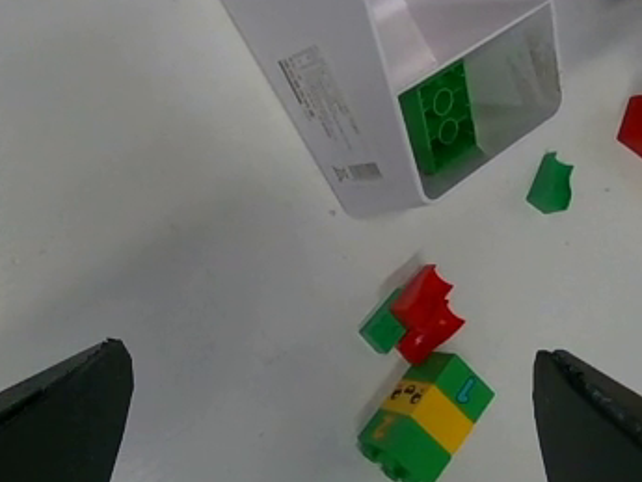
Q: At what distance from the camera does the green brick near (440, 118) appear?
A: 35.5 centimeters
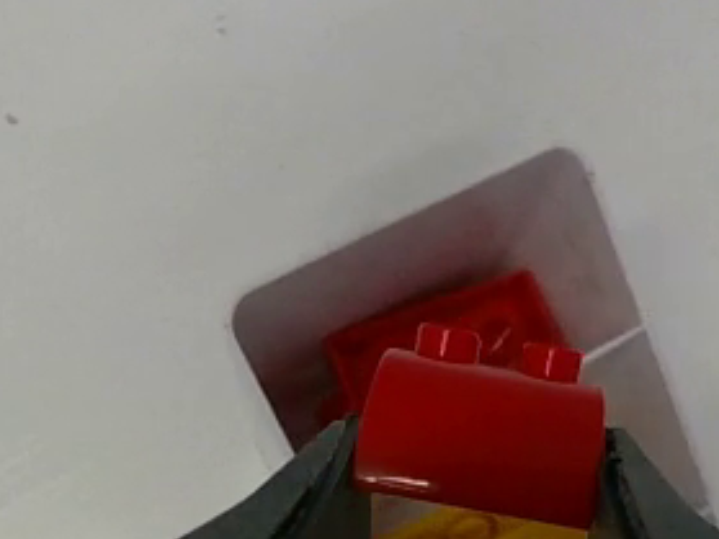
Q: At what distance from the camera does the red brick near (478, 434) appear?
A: 13.4 centimeters
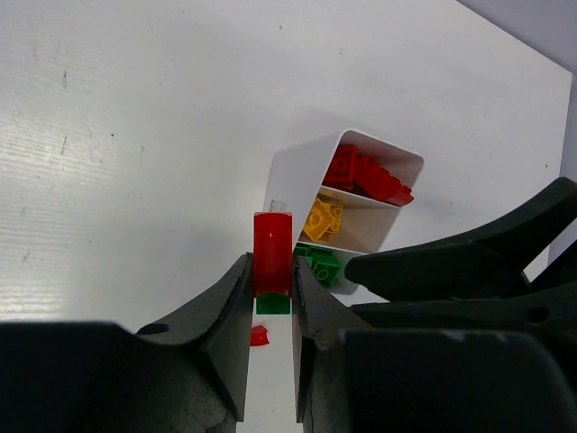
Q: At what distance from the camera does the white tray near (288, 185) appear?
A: 34.8 centimeters
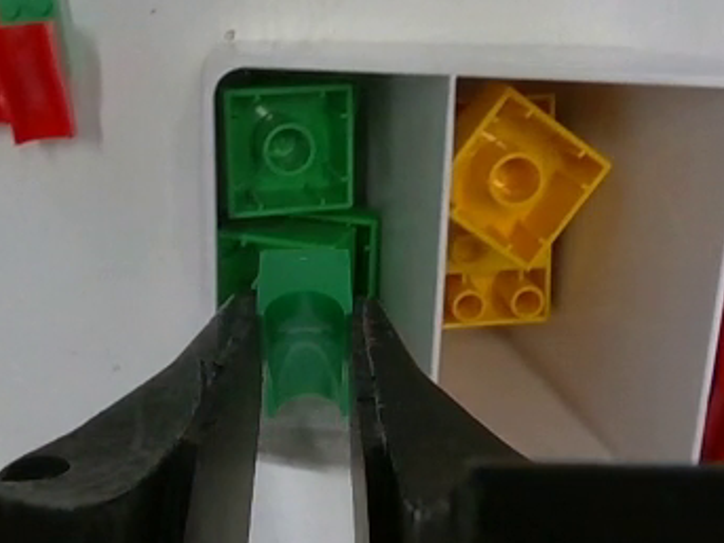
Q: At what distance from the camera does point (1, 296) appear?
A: 24.9 centimeters
